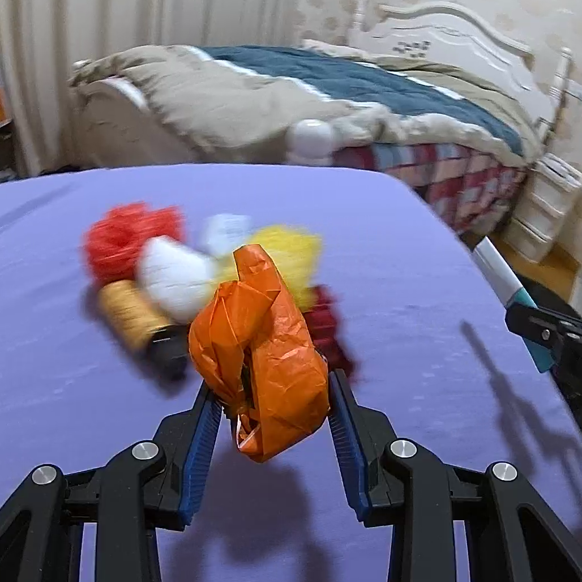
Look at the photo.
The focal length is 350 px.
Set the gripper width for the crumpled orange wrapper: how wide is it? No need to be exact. Just about 4 cm.
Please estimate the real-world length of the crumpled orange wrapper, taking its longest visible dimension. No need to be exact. I'd say 5 cm.
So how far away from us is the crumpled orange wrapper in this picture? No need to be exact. It's roughly 10 cm from the lens.
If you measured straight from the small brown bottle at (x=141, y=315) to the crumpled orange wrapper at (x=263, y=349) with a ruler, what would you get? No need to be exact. 10 cm
